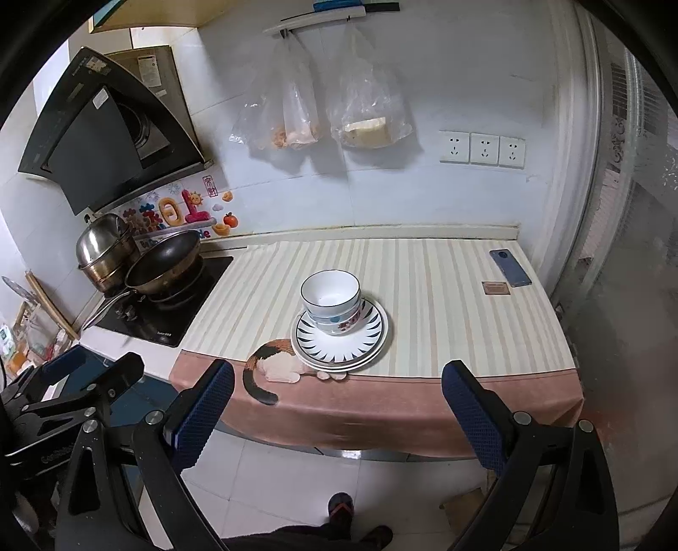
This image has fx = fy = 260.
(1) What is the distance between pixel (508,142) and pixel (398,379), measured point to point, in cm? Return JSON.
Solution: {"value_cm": 64.2}
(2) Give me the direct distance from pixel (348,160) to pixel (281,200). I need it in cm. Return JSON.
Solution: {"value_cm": 24.5}
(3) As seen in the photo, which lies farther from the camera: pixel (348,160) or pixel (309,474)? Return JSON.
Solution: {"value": "pixel (309,474)"}
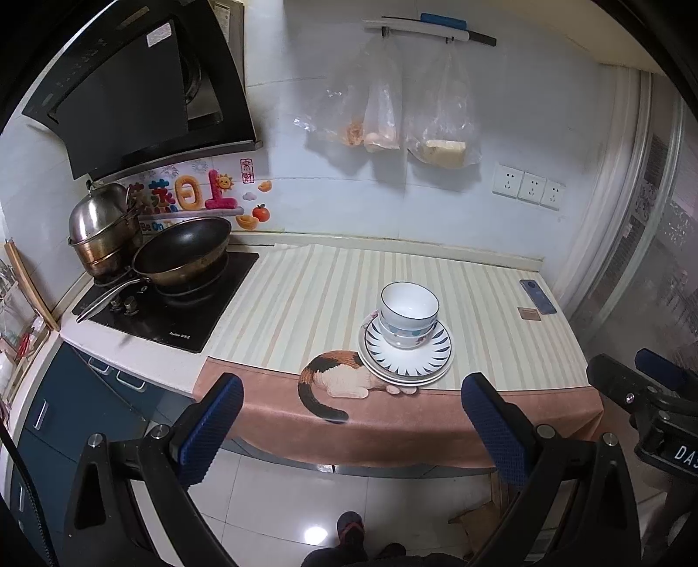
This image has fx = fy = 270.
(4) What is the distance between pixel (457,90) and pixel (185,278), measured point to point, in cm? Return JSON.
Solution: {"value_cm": 74.6}
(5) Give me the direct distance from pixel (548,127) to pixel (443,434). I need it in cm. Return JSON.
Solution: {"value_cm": 79.3}
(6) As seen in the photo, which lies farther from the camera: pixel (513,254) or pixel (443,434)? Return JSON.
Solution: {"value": "pixel (513,254)"}
